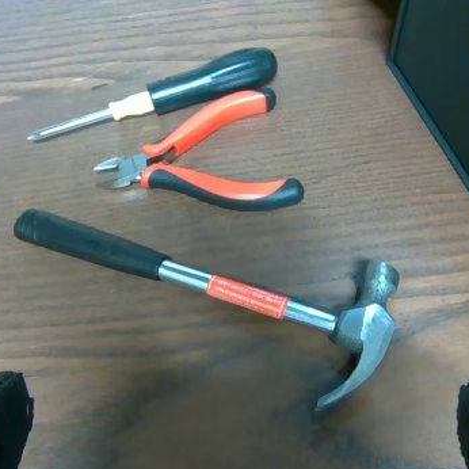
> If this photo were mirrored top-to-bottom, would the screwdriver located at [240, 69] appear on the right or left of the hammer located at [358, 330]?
left
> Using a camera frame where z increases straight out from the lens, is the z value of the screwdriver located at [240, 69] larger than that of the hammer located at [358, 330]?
yes
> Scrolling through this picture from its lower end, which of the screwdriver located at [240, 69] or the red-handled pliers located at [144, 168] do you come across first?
the red-handled pliers
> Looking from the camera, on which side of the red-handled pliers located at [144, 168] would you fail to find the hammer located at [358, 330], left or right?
left
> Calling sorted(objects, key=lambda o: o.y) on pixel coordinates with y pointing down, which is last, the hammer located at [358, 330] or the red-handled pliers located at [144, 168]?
the hammer
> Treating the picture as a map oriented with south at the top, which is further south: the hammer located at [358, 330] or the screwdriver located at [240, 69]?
the screwdriver
